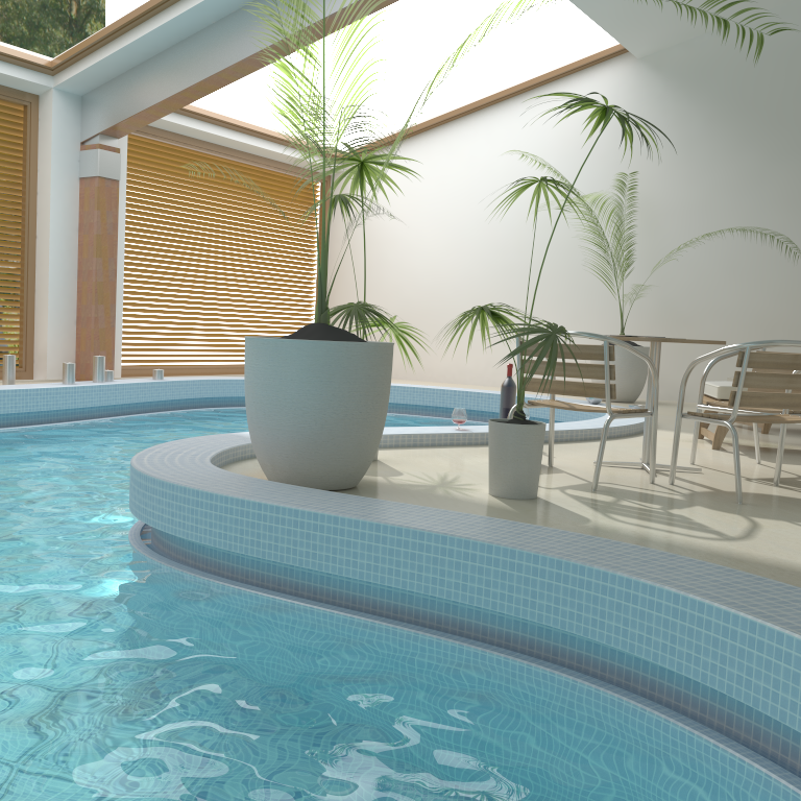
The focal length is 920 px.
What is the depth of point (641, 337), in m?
5.021
